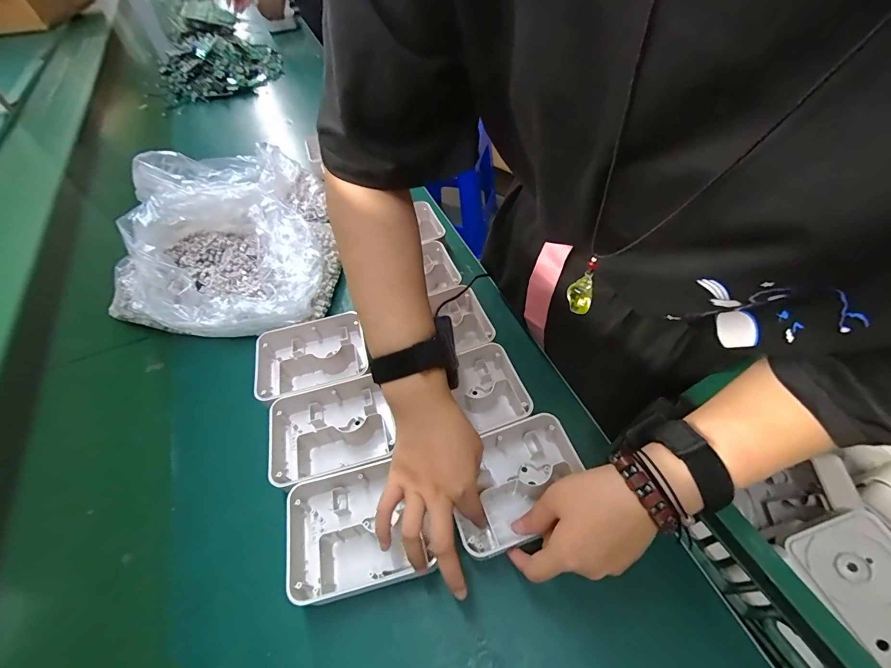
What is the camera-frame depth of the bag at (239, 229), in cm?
58.3
